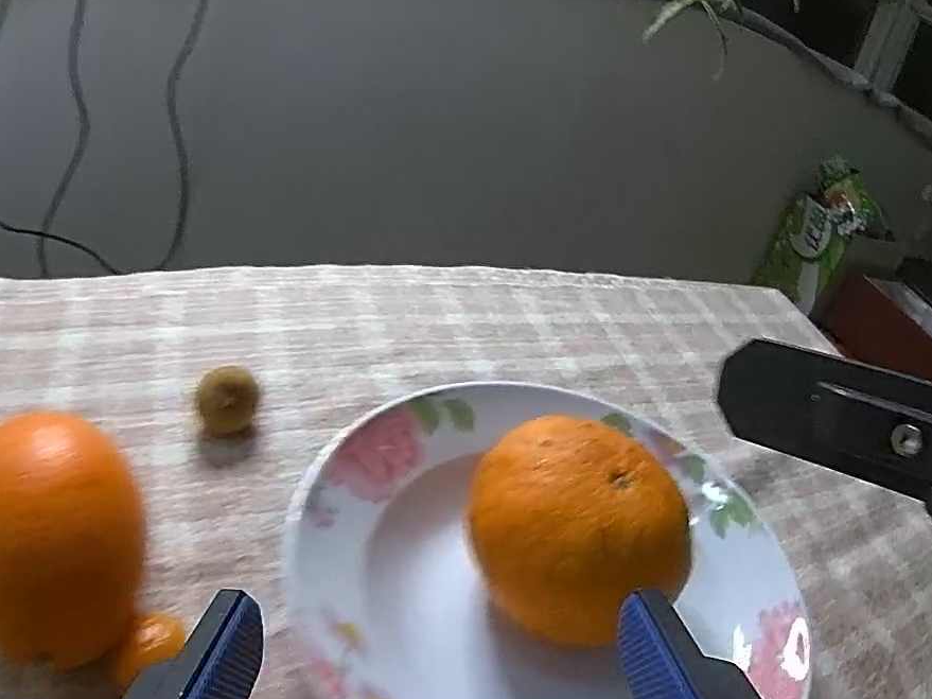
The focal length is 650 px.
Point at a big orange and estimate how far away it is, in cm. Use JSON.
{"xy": [576, 521], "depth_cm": 17.6}
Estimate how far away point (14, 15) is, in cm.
35.9
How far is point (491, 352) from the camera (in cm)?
33.0
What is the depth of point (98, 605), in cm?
15.1
